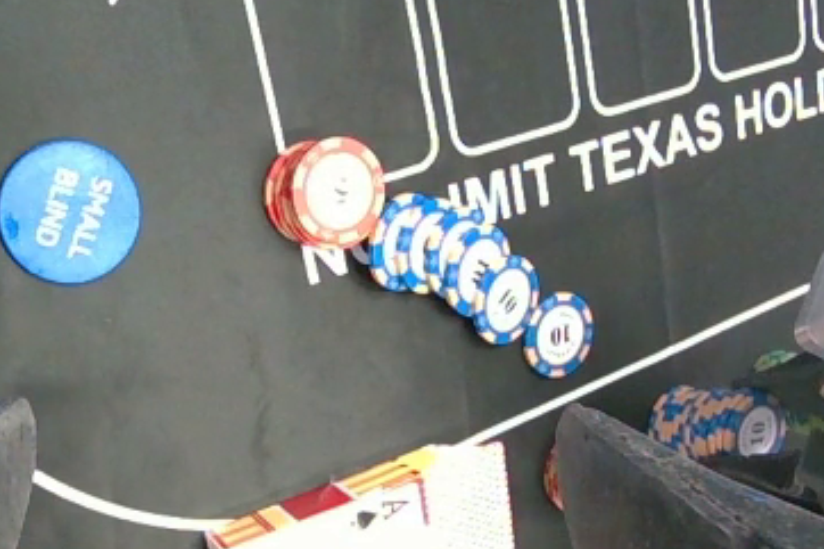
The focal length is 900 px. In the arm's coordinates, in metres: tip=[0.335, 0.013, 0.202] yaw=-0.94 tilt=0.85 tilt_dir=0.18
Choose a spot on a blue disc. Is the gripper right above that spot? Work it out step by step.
Blue disc: at (71, 212)
Where the gripper would land: (60, 301)
Offset right in the image ≈ 0.004 m
Offset up in the image ≈ 0.031 m
Image right, in the arm's axes = (cos(yaw), sin(yaw)) = (cos(-0.94), sin(-0.94)) = (0.590, -0.808)
Image up, in the arm's axes = (-sin(yaw), cos(yaw)) = (0.808, 0.590)
Move = offset right · image right + offset up · image up = 0.004 · (0.590, -0.808) + 0.031 · (0.808, 0.590) = (0.027, 0.015) m
Goal = tip + move = (0.335, 0.013) + (0.027, 0.015) = (0.362, 0.028) m
Length of the move = √(0.027² + 0.015²) = 0.031 m
Lined up (within 0.02 m)? 0.031 ≥ 0.02, so no
